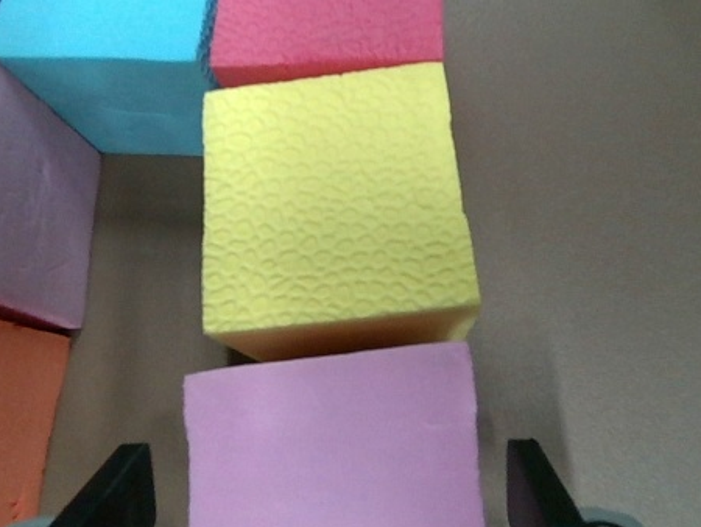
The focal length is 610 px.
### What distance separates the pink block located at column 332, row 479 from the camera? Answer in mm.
Its depth is about 118 mm.

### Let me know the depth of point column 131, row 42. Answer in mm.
Depth: 158 mm.

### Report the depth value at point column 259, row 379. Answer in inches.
That's 5 in.

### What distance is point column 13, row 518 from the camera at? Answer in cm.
Approximately 17 cm.

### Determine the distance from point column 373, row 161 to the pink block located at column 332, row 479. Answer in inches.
My estimate is 3 in.

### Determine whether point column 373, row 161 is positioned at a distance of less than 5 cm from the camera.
no

